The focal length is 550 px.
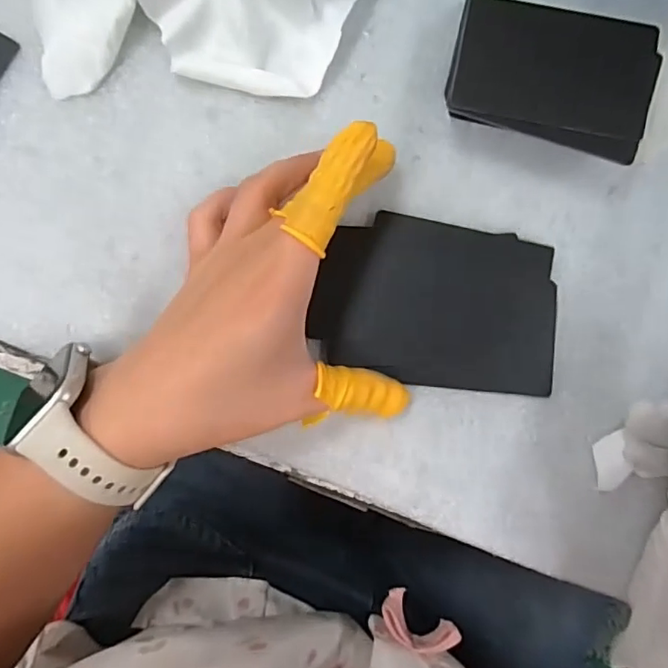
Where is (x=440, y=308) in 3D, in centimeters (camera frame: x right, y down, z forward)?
(5.1, -1.3, 26.2)

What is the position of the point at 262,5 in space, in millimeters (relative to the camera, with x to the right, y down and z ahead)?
(-33, -151, 242)

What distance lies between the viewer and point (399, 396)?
249mm

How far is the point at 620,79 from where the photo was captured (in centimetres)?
23.7

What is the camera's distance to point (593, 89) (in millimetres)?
238

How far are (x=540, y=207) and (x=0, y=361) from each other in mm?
268

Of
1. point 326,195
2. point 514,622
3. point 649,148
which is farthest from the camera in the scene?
point 514,622

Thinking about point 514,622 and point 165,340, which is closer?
point 165,340

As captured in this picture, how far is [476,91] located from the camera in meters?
0.237

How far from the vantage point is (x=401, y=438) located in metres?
0.259

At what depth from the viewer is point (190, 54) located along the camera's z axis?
0.839 feet

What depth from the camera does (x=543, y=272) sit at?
0.257 metres

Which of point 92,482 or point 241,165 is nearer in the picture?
point 92,482

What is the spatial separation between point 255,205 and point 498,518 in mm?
177

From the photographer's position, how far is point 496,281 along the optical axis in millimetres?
260

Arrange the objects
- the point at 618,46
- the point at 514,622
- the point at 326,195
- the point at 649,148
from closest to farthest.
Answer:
the point at 326,195 → the point at 618,46 → the point at 649,148 → the point at 514,622

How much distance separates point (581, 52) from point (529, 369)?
0.146 meters

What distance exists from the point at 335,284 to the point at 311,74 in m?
0.101

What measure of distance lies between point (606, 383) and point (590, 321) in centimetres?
2.9

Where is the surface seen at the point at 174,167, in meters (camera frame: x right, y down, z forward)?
(-0.078, -0.082, 0.265)

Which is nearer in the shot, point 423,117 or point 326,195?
point 326,195

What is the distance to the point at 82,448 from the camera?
20.7cm
